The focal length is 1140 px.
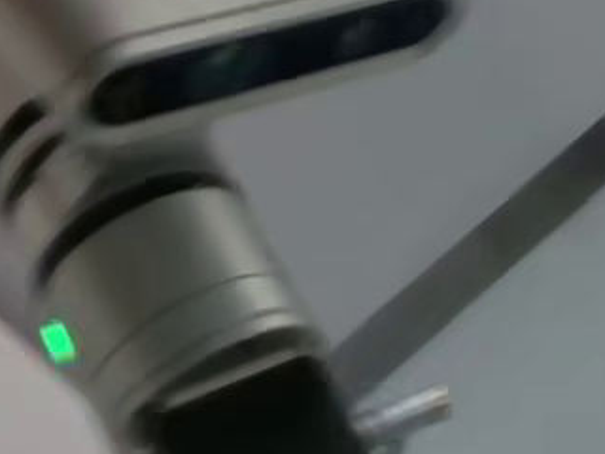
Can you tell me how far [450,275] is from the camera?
80.7cm

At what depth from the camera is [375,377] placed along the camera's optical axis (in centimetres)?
81.7

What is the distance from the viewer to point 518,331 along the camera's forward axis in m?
0.79

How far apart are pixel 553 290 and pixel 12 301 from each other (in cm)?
36.2

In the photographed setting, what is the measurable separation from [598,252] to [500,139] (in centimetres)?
10.7

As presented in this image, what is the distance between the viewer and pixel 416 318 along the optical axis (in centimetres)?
81.3

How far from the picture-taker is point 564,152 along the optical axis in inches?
31.94

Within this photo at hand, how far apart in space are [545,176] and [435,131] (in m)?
0.10

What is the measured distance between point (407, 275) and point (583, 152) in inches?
6.18

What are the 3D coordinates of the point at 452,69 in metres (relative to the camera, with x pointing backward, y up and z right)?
(-0.742, 0.103, 0.098)

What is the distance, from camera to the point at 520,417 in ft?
2.40

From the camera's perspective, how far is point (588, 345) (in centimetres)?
73.4

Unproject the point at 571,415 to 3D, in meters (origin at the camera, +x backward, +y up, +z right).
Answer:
(-0.700, -0.117, 0.167)

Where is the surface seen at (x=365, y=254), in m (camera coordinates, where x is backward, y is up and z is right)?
(-0.790, -0.019, 0.044)

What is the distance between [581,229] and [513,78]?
131 millimetres

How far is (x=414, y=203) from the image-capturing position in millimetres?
784

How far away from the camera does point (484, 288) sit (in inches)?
31.74
